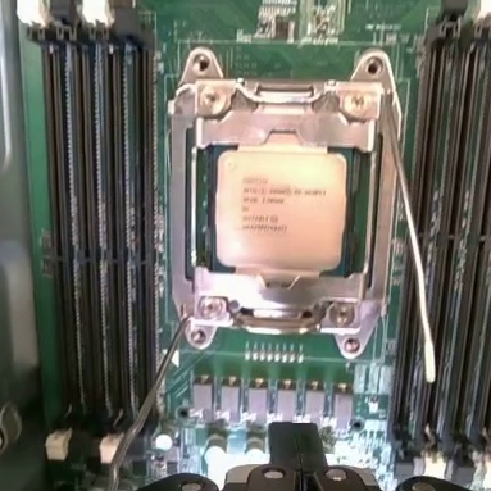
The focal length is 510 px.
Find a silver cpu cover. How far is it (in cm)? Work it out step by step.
Location: (283, 132)
Endpoints: (281, 332), (285, 83)
Span in pixels = sqrt((285 - 281)**2 + (332 - 83)**2) = 249 px
Actual span ~ 8.3 cm
Depth = focal length * actual span / span in pixels = 510 * 8.3 / 249 = 17.0 cm
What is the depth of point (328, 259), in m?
0.169
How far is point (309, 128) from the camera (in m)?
0.161
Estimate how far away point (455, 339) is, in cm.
17.5
